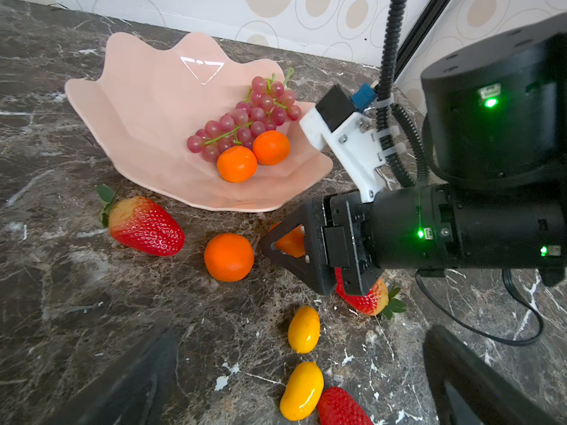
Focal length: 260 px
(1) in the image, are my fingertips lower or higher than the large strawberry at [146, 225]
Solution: The fingertips are lower in the image.
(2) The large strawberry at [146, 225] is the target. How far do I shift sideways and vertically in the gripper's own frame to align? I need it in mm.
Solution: The gripper should go 119 millimetres to the left and 25 millimetres down.
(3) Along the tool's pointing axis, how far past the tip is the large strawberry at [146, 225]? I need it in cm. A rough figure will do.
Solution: About 11 centimetres.
